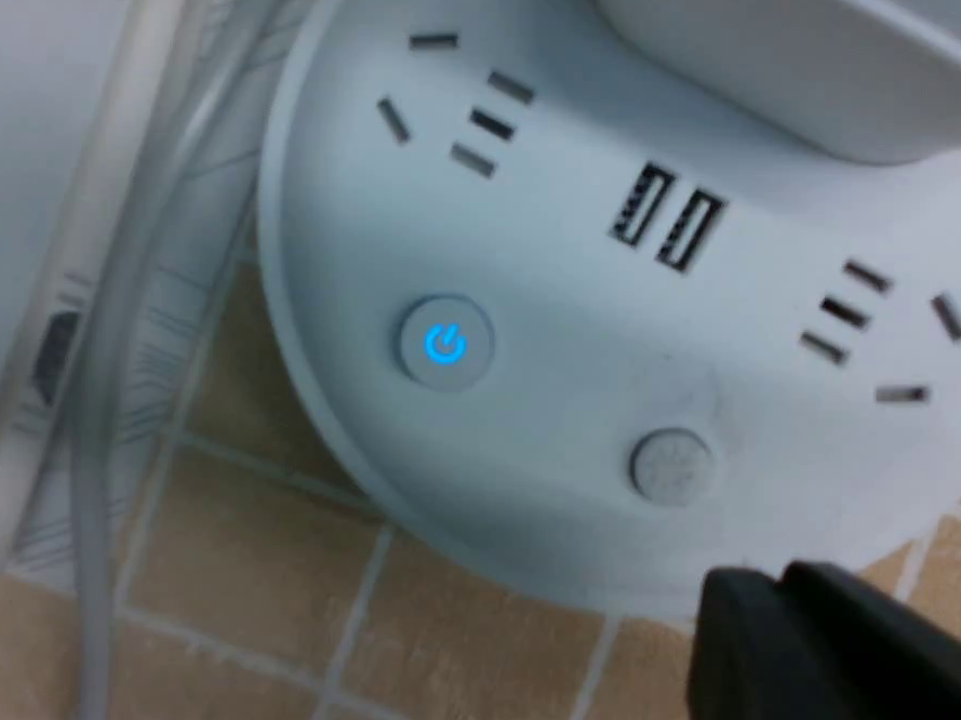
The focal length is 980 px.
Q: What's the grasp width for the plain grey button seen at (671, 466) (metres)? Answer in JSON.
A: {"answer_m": 0.014}
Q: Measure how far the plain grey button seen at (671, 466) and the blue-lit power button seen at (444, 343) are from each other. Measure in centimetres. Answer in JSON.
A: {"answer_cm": 4.2}
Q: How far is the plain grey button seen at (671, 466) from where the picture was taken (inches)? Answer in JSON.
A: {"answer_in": 6.2}
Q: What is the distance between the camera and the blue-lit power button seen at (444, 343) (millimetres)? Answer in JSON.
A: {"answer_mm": 158}
